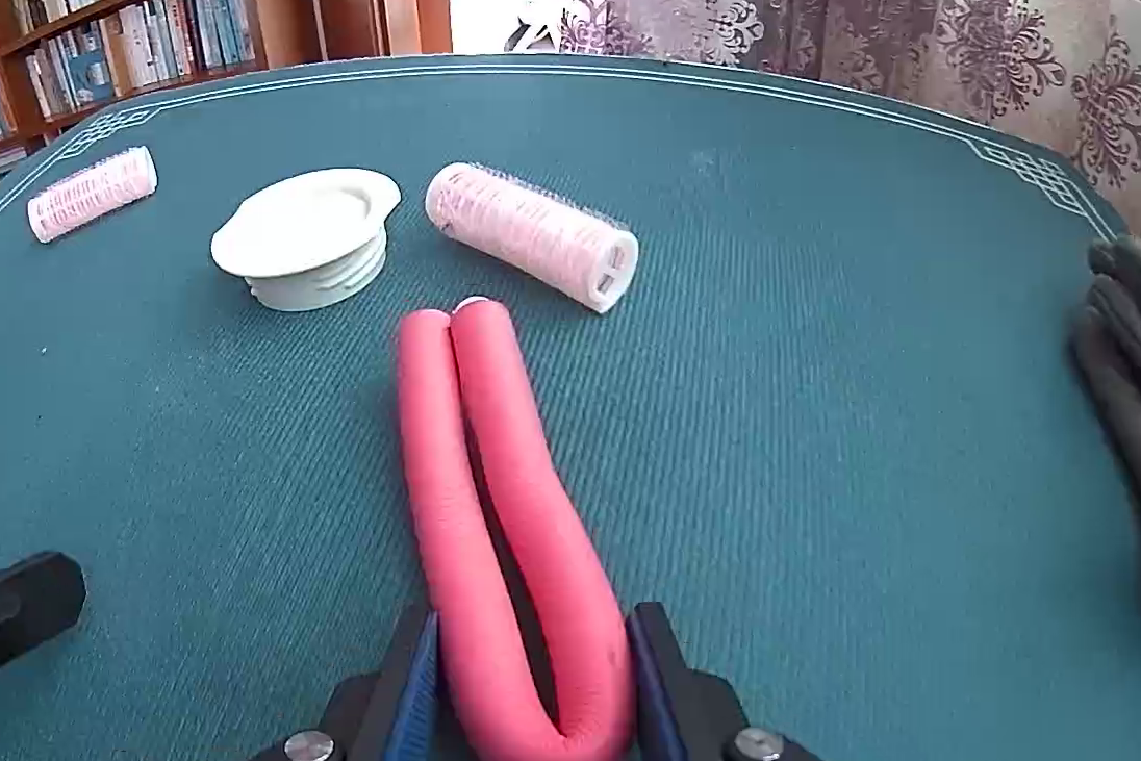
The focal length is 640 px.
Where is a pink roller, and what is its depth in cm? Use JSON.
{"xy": [458, 365], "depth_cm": 15.1}
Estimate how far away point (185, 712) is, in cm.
11.7
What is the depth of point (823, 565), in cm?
13.4
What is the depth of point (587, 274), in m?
0.177
